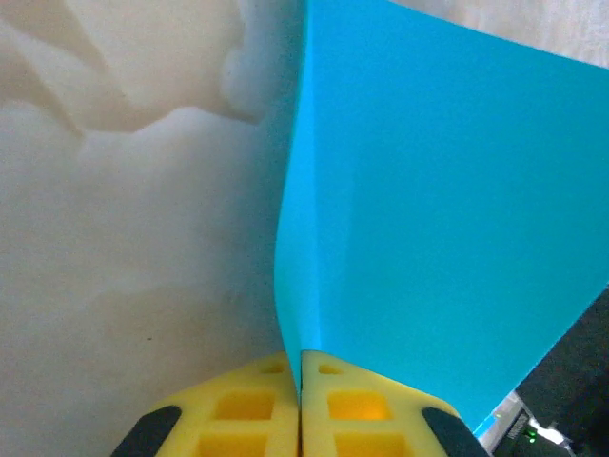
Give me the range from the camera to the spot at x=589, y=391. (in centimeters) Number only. 12.5
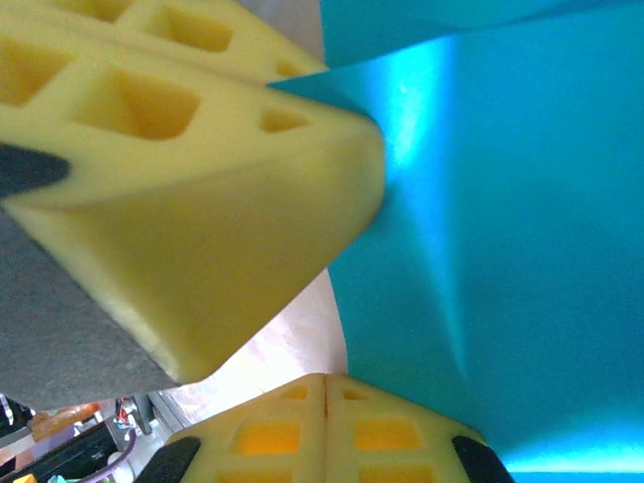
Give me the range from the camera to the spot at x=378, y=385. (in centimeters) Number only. 8.1
